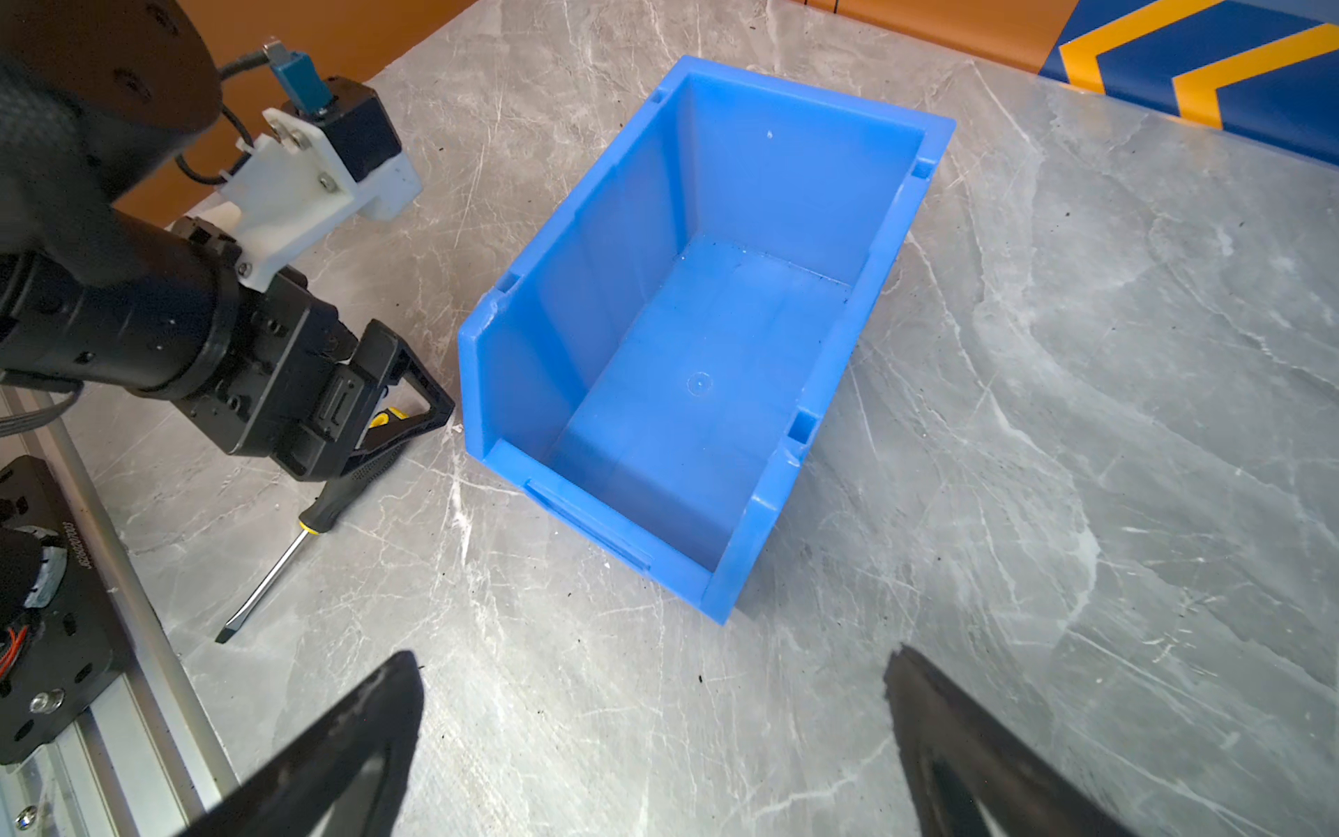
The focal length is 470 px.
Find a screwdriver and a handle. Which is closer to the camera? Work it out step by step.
Screwdriver: pixel (318, 513), depth ≈ 29.0 cm
Handle: pixel (555, 507), depth ≈ 24.1 cm
Compare the depths: 24.1 < 29.0
Closer to the camera: handle
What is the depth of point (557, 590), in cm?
26.6
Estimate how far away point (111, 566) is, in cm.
30.9
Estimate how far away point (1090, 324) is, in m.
0.294
